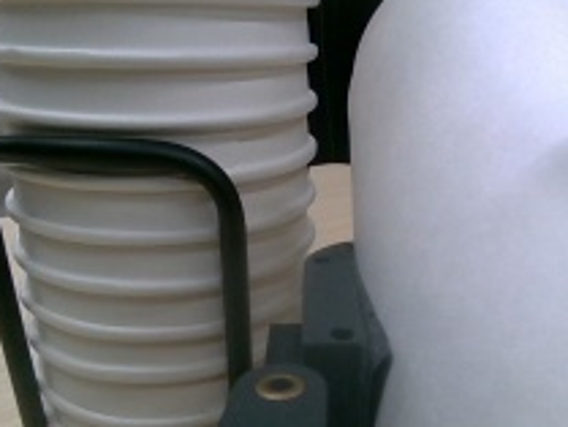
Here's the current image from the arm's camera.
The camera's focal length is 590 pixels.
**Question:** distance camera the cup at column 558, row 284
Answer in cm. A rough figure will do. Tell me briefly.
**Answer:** Roughly 6 cm.

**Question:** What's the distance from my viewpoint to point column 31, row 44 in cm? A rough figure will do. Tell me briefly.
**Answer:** Roughly 14 cm.

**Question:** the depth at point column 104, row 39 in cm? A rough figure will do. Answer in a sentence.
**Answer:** It's about 13 cm away.

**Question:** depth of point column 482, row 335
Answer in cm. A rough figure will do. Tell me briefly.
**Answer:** Depth: 7 cm.

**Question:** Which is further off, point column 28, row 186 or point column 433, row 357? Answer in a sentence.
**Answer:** Point column 28, row 186 is the more distant one.

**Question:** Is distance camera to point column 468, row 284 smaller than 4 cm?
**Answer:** No.

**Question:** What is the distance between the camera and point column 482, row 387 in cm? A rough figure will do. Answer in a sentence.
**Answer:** It's roughly 6 cm from the lens.

